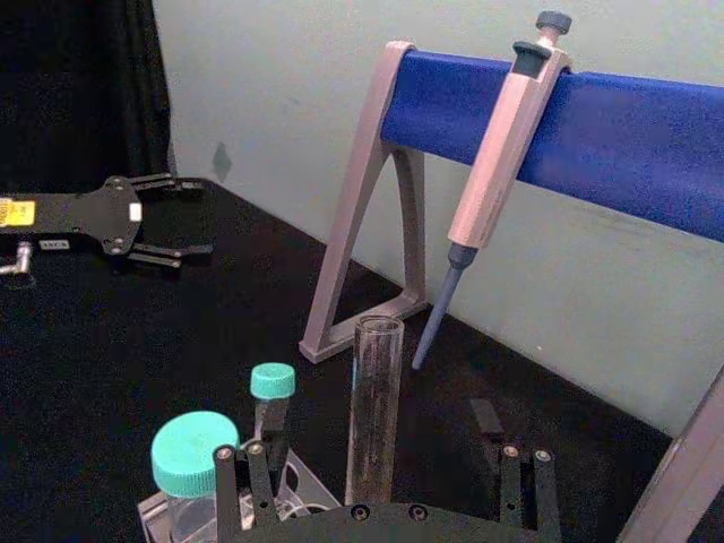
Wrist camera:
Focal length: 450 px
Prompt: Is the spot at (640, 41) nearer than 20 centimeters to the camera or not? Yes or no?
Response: no

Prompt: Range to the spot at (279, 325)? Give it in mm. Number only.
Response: 474

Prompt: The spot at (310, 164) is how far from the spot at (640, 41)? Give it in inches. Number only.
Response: 16.6

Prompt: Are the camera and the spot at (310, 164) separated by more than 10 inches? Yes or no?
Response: yes

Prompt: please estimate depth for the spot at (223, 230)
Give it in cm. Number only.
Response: 67.5

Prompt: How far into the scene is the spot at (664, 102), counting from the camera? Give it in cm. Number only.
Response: 22.5

